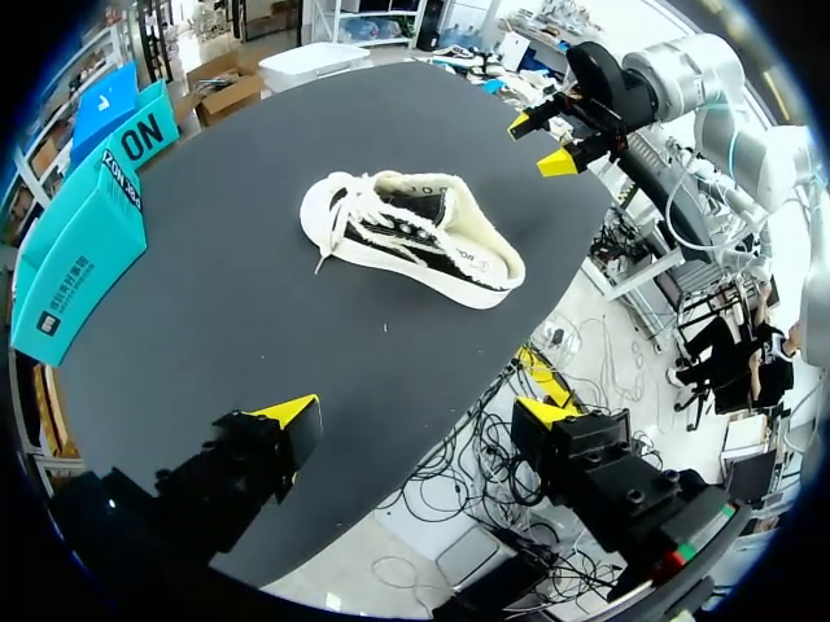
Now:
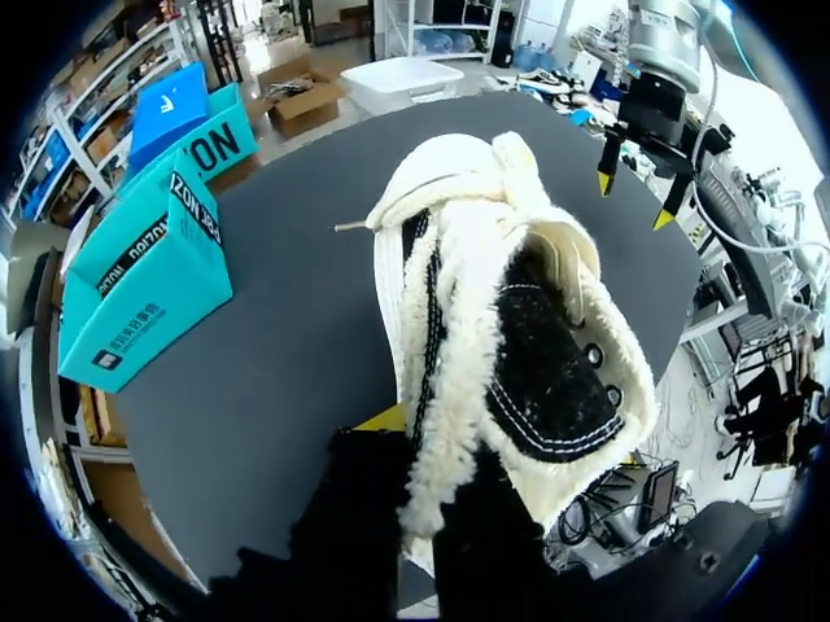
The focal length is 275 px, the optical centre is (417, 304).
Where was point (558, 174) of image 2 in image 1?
[440, 119]
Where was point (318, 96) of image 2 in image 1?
[242, 89]
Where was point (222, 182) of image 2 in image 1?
[146, 166]
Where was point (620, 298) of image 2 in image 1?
[501, 213]
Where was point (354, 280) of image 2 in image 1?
[240, 217]
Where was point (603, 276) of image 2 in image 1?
[481, 195]
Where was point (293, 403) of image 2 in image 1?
[187, 327]
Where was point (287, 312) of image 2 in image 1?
[186, 252]
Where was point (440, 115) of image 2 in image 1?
[335, 85]
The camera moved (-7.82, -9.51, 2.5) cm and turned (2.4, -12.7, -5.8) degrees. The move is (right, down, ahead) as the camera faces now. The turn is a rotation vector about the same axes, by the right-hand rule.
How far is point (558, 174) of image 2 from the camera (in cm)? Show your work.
Same point in image 1: (440, 119)
Lens distortion: too large to triangulate
Estimated depth ≈ 41.7 cm
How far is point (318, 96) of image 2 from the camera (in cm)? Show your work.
Same point in image 1: (242, 89)
Lens distortion: too large to triangulate
Estimated depth ≈ 134.4 cm
